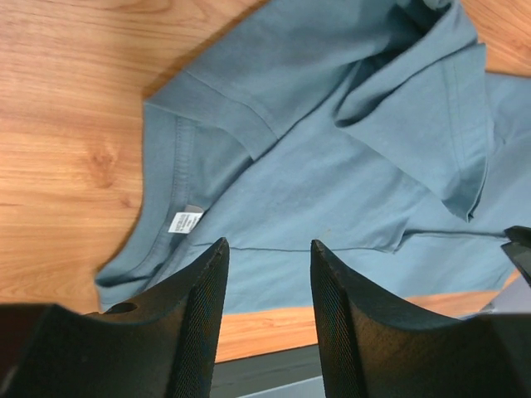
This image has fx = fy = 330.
### State which way the label must move sideways for it to be horizontally centred in the photo.
right

### Image-frame direction for moving the fabric at (345, 123) into line with the gripper: left or right?
left

### From what you can see on screen, is the label up or down from the fabric at (345, 123)?
down

